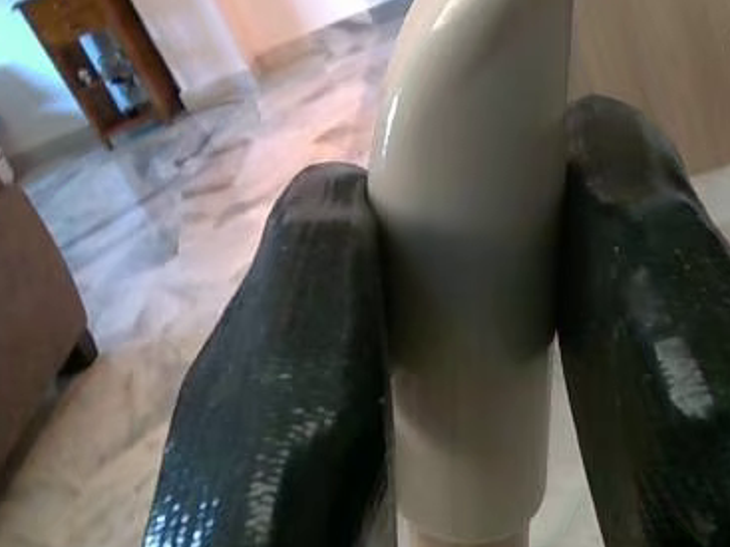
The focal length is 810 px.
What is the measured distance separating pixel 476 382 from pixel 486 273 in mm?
16

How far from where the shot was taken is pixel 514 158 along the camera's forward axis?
0.074 metres

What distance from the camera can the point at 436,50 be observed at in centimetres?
7.0

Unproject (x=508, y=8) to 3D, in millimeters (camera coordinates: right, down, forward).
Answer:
(12, -22, 66)

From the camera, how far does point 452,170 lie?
0.075 m

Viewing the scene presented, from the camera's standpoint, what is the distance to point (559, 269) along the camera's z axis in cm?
8.5

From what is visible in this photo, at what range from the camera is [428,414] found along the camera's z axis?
0.097m

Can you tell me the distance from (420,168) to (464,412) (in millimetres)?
32

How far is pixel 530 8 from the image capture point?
0.216 ft

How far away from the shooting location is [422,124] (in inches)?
2.92

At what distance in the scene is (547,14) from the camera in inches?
2.64

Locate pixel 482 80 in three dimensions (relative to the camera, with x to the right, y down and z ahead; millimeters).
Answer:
(10, -17, 69)

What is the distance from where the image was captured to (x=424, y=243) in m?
0.081

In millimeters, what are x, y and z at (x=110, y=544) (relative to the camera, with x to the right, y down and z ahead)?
(-410, 432, 1350)

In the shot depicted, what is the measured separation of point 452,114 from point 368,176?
0.048ft
